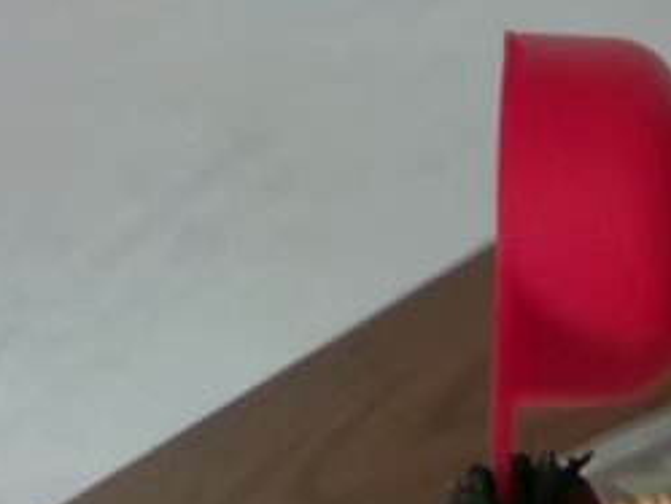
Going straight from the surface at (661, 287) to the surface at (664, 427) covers 7.5 in.
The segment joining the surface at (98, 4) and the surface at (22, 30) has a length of 1.7 in.
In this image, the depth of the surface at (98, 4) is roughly 17.5 in.
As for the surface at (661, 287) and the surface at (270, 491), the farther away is the surface at (270, 491).
